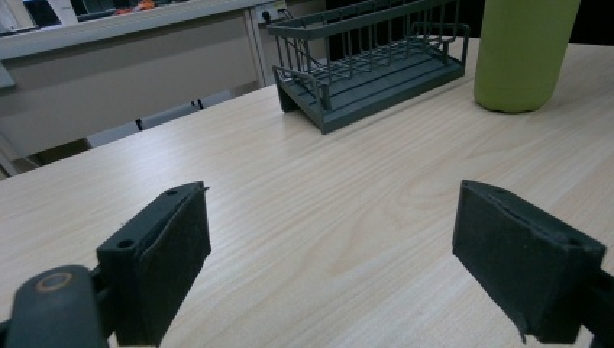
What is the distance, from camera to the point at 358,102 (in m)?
0.356

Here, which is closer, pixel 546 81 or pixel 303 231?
pixel 303 231

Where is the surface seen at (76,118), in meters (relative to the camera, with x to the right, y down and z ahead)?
(-0.992, -0.240, 1.340)

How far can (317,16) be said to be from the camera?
0.372 m

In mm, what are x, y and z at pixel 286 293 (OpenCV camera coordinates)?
(-12, 67, 176)

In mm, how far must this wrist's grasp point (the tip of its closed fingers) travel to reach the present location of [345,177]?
150

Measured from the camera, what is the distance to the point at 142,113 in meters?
1.482

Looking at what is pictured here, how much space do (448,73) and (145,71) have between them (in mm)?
1390

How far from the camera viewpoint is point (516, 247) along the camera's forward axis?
0.070 meters

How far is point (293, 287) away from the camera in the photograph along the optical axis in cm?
17.8

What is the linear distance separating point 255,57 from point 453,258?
1653mm

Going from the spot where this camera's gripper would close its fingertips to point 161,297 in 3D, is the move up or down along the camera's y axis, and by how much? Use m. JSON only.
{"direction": "down", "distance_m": 0.021}

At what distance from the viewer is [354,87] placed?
0.373 metres

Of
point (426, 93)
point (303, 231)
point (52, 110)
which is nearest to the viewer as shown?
point (303, 231)

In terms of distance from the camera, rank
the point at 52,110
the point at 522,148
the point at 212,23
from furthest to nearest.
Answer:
the point at 212,23
the point at 52,110
the point at 522,148

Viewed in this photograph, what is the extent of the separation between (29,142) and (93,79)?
370 mm

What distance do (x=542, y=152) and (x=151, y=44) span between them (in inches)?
59.87

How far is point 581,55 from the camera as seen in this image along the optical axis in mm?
423

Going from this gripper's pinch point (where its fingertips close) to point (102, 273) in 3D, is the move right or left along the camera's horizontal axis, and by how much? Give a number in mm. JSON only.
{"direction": "left", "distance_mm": 51}

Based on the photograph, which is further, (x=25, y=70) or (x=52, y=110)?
(x=52, y=110)

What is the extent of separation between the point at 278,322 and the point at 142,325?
0.107 m

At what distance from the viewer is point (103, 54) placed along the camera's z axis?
50.79 inches

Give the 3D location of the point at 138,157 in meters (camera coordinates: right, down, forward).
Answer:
(-0.193, -0.019, 0.358)

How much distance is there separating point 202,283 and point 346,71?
0.308 m

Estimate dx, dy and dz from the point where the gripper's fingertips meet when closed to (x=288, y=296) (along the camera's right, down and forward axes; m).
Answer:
(-0.019, 0.060, 0.060)

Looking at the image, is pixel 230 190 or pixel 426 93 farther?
pixel 426 93

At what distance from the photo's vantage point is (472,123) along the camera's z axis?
307 millimetres
